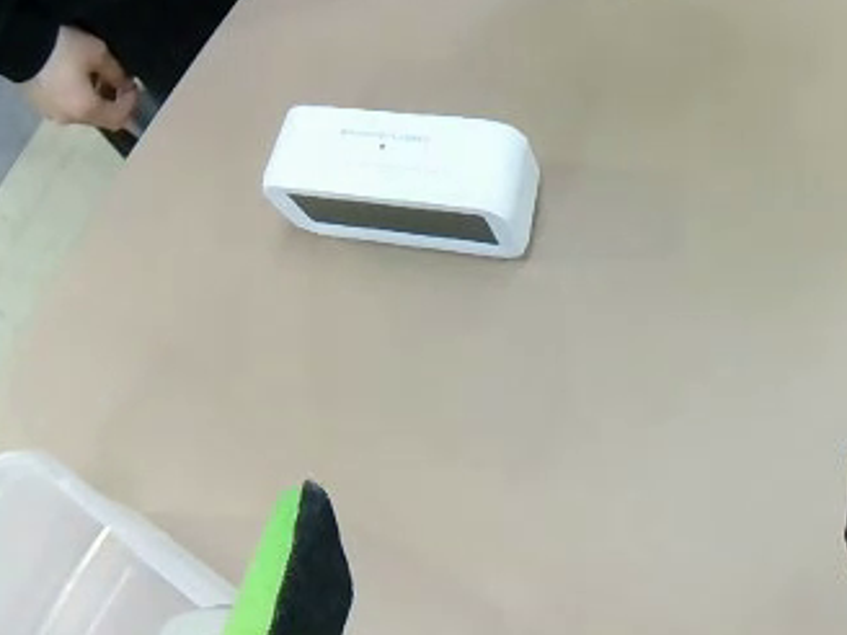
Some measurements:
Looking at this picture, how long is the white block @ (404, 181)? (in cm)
About 14.0 centimetres
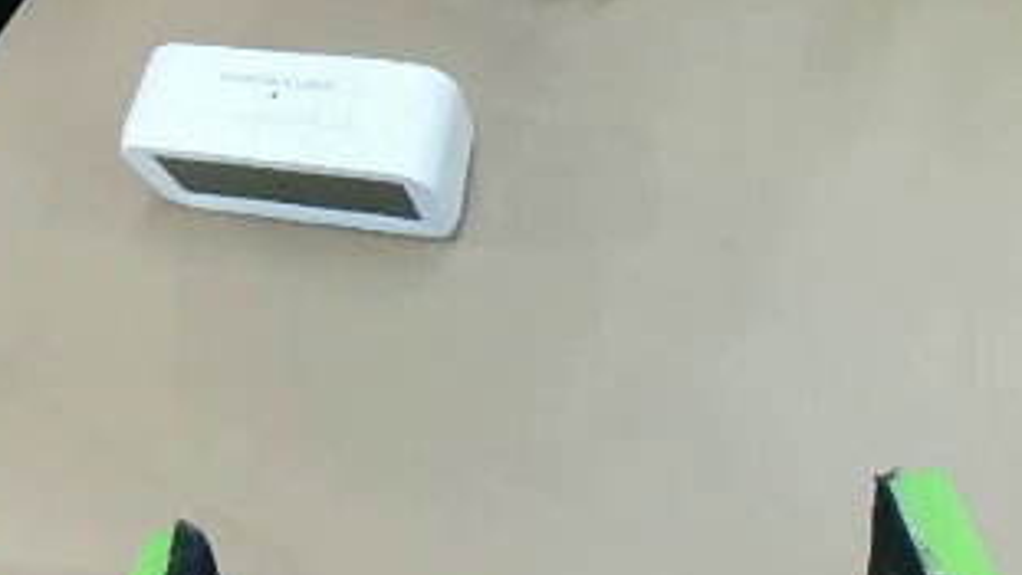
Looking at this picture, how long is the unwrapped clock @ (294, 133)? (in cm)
About 13.8 centimetres
